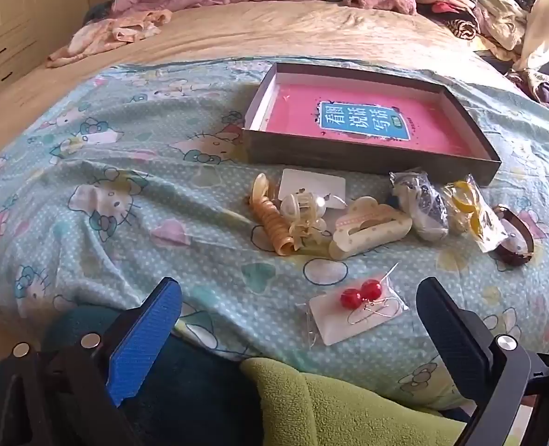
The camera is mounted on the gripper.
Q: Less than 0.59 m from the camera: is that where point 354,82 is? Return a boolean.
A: true
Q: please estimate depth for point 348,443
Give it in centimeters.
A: around 13 cm
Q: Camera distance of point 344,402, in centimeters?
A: around 16 cm
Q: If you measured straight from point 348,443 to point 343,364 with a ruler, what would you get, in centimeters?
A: around 7 cm
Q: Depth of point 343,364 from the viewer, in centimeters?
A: around 20 cm
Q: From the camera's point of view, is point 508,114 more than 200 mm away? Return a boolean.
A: true
